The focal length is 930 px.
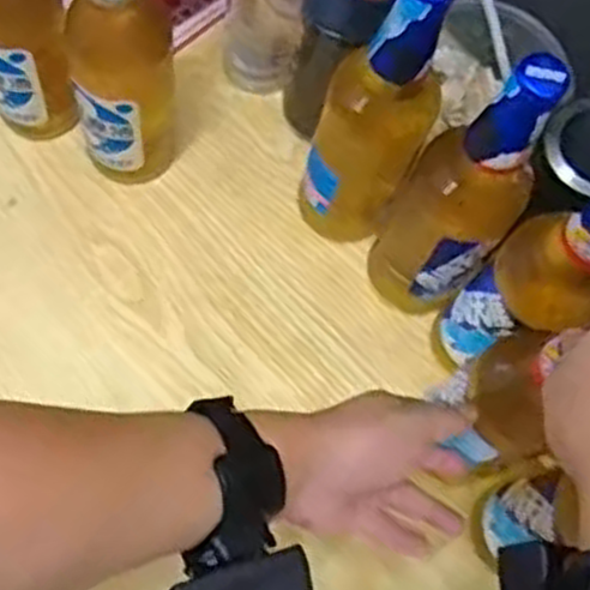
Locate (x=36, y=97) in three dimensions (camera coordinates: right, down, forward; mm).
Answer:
(-199, -152, 693)

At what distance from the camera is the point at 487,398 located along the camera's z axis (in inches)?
21.69

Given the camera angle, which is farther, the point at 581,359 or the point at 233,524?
the point at 233,524

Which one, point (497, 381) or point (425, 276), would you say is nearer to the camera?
point (497, 381)

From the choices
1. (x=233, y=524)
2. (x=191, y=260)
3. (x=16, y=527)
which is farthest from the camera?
(x=191, y=260)

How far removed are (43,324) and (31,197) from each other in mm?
106

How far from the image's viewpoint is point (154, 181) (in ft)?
2.441

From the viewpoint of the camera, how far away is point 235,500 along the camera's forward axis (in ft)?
1.470

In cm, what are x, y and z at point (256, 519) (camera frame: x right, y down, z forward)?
(-1.9, 10.9, 45.3)

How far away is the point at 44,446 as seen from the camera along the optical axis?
1.215ft

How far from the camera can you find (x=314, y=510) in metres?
0.474

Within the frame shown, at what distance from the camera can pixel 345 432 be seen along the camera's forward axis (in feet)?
1.587

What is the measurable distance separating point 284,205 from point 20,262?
214mm

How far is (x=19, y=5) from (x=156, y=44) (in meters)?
0.103

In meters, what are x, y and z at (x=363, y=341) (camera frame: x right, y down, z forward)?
(0.052, 0.036, 0.732)

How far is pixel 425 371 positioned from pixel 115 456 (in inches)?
14.79

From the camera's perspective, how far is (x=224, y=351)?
2.350ft

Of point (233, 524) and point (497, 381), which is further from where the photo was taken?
point (497, 381)

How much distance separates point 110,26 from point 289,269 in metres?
0.252

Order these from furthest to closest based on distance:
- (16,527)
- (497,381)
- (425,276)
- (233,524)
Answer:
(425,276)
(497,381)
(233,524)
(16,527)

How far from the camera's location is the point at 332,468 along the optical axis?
0.471 meters

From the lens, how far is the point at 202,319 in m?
0.717

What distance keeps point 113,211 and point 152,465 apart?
0.365 m
